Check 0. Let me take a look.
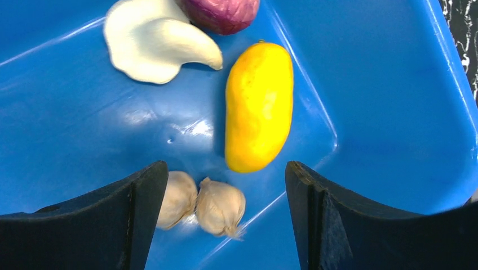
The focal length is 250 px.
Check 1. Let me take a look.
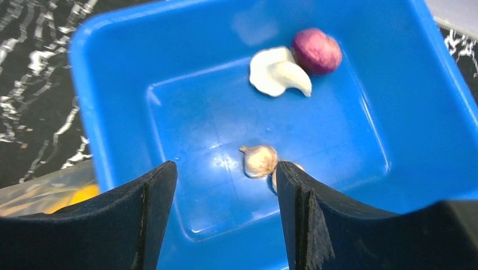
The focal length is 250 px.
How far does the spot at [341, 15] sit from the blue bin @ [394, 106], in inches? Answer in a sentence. The distance from the blue bin @ [394, 106] to the spot at [341, 15] is 6.0 inches.
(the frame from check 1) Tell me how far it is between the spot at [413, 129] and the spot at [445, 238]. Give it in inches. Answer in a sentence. The estimated distance from the spot at [445, 238] to the spot at [413, 129] is 13.6 inches.
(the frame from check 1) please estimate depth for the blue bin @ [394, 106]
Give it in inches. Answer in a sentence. The image puts the blue bin @ [394, 106] at a depth of 13.3 inches.
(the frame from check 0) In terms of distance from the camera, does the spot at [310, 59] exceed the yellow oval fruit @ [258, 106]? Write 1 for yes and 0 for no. 1
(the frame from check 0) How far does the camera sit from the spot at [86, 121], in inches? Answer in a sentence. The spot at [86, 121] appears at a camera distance of 8.0 inches.
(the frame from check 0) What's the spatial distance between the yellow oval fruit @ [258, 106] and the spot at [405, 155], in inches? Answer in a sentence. The spot at [405, 155] lies at a distance from the yellow oval fruit @ [258, 106] of about 5.8 inches.
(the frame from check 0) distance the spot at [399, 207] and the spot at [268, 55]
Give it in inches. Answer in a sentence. The estimated distance from the spot at [268, 55] to the spot at [399, 207] is 6.6 inches.
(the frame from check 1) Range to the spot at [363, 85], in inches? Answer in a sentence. Measured from the camera, the spot at [363, 85] is 14.9 inches away.
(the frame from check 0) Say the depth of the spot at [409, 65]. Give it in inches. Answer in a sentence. The depth of the spot at [409, 65] is 7.5 inches.
